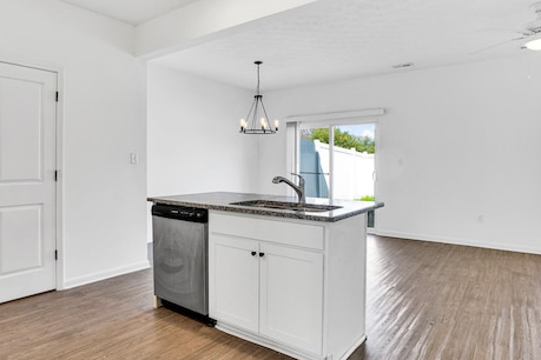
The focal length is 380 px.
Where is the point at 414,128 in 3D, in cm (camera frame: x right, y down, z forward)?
(225, -82, 621)

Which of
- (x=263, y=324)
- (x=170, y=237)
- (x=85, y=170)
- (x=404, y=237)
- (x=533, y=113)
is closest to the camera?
(x=263, y=324)

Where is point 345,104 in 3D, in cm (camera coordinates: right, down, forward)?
(130, -134, 677)

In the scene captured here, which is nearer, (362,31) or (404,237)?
(362,31)

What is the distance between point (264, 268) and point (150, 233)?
3495 millimetres

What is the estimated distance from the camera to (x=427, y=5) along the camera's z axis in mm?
3564

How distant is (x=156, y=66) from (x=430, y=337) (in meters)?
4.84

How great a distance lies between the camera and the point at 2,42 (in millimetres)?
3011

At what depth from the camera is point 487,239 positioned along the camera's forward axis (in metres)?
5.74

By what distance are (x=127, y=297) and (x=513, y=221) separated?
511cm

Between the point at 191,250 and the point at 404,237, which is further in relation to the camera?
the point at 404,237

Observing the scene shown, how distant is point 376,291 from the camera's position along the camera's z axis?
3.78m

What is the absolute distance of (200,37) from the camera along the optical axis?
3460 mm

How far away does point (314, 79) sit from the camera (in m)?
6.63

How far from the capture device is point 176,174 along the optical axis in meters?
5.97

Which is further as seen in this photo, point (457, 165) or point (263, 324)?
point (457, 165)

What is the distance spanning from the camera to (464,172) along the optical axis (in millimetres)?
5867

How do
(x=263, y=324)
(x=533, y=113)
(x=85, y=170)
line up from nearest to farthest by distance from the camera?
(x=263, y=324) < (x=85, y=170) < (x=533, y=113)

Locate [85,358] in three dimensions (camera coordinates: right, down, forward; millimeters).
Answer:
(-1155, 1108, 2352)

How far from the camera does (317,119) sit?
7.10 m

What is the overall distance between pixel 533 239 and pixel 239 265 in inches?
184

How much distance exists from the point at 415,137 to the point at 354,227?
4195 millimetres

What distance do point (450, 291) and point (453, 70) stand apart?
350 cm
